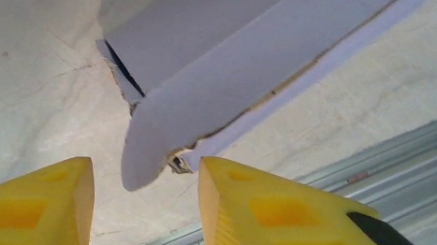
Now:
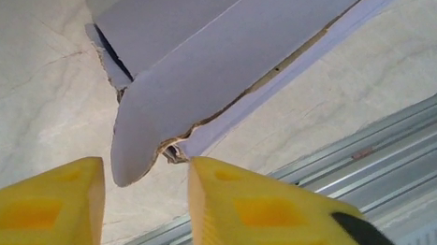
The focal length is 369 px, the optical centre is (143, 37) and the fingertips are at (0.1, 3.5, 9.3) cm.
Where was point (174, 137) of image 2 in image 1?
[181, 147]
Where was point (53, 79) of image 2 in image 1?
[63, 90]
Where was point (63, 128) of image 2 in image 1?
[69, 138]
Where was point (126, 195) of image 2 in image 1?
[126, 206]
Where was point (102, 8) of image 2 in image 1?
[113, 25]
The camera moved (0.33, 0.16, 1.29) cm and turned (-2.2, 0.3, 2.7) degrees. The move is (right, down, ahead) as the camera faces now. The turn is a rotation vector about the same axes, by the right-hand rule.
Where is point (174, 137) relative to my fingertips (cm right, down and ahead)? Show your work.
In image 1: (181, 147)
Lens distortion: small
With the camera's turn undone = (181, 147) rotated by (2.2, -0.3, -2.7) degrees = (183, 130)
Shift in x = 183 - 174 = 9 px, too small to triangulate
Depth: about 9.9 cm
Right of the camera = (x - centre x) * depth / focal length = (174 - 143) * 9.9 / 369 = 0.8 cm
Down from the camera = (y - centre y) * depth / focal length = (137 - 37) * 9.9 / 369 = 2.7 cm
Offset = (right, down, depth) - fingertips = (0.8, 2.7, 9.9) - (0.1, 3.5, 9.3) = (0.7, -0.8, 0.6) cm
Is that point where the fingertips would close? maybe
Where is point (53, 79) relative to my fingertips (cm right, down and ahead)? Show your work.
In image 1: (63, 90)
Lens distortion: small, but the point shifts too little to triangulate reliably
Depth: about 23.3 cm
Right of the camera = (x - centre x) * depth / focal length = (53 - 143) * 23.3 / 369 = -5.7 cm
Down from the camera = (y - centre y) * depth / focal length = (79 - 37) * 23.3 / 369 = 2.7 cm
Offset = (right, down, depth) - fingertips = (-5.7, 2.7, 23.3) - (0.1, 3.5, 9.3) = (-5.8, -0.8, 14.0) cm
Is that point where the fingertips would close? no
